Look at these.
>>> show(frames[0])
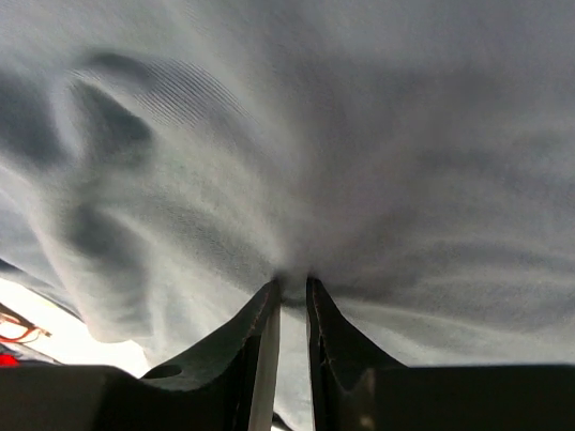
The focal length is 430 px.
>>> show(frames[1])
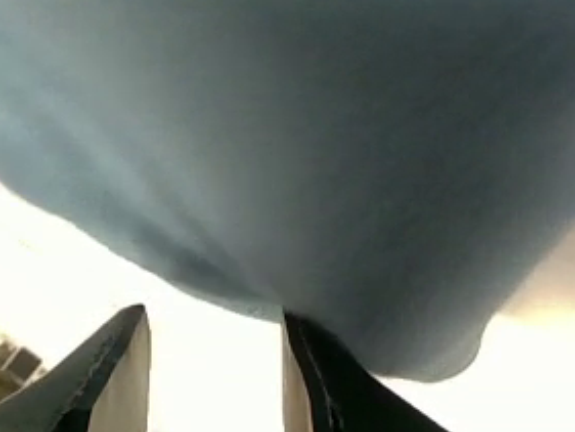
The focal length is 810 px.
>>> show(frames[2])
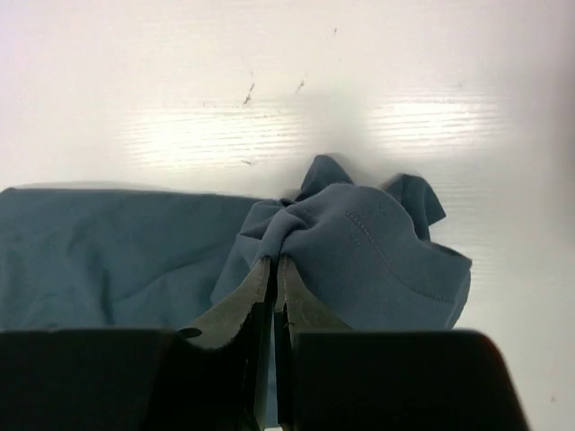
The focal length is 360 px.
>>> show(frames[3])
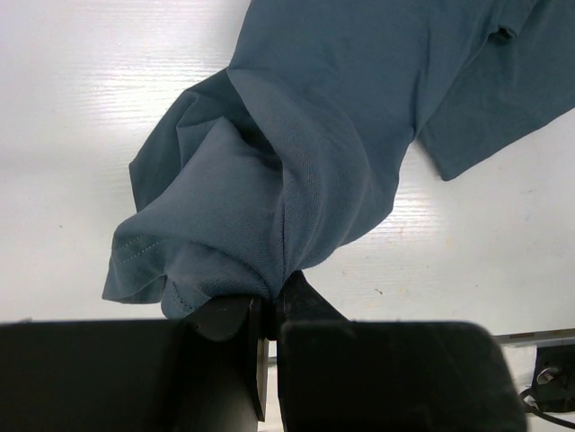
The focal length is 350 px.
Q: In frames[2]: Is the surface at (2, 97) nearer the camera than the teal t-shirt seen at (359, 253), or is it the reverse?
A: The teal t-shirt seen at (359, 253).
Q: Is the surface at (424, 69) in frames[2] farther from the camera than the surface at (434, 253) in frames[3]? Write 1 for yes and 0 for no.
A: 0
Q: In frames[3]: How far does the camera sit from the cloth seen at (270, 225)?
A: 12.7 centimetres.
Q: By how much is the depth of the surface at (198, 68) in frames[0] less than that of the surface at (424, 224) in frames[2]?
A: 17.0 centimetres.
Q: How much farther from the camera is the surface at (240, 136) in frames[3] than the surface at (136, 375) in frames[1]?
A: 13.5 centimetres.
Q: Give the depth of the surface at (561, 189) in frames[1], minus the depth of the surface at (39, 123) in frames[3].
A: -19.0 centimetres.
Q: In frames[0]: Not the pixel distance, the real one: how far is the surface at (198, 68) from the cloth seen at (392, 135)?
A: 4.7 centimetres.
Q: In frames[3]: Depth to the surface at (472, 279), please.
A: 37.9 centimetres.
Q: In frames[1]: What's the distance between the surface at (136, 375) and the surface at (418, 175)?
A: 5.3 centimetres.
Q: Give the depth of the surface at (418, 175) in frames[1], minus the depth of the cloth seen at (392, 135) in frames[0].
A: 2.4 centimetres.
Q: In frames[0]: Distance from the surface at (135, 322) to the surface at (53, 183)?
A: 11.0 centimetres.
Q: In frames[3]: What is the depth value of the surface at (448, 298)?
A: 38.2 centimetres.
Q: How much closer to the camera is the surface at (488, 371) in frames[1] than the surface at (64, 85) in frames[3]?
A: 11.5 centimetres.
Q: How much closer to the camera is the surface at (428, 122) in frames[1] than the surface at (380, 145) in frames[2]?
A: 16.8 centimetres.
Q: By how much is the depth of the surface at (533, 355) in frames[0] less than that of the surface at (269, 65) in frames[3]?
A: 12.5 centimetres.
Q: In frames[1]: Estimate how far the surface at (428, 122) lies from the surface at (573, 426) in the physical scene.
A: 9.7 centimetres.
